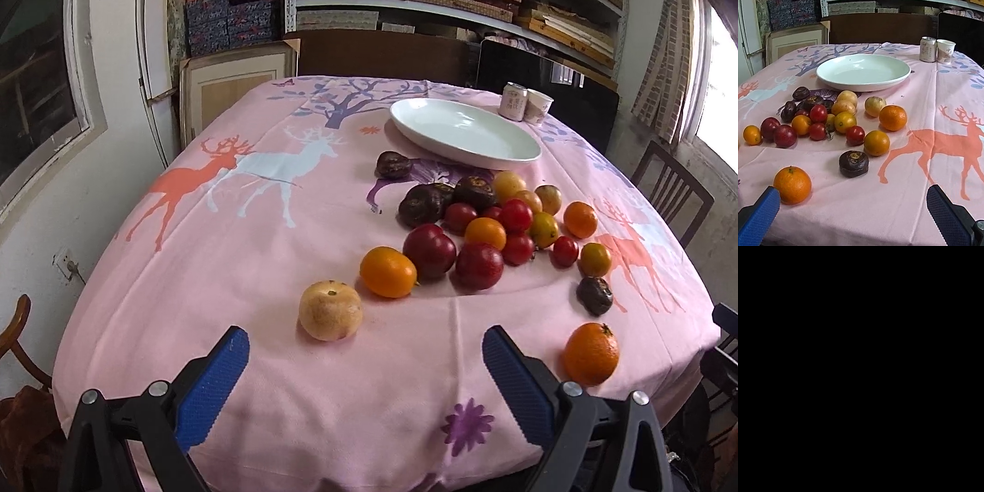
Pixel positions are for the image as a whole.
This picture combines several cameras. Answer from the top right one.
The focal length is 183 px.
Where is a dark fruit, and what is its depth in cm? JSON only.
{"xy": [854, 164], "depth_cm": 23.1}
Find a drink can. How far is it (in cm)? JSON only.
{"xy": [928, 49], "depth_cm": 57.1}
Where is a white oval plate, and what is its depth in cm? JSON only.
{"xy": [863, 72], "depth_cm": 51.5}
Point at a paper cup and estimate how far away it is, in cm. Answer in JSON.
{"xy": [946, 52], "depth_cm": 54.6}
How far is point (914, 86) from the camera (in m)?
0.440
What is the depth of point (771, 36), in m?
1.417
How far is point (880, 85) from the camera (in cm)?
38.5
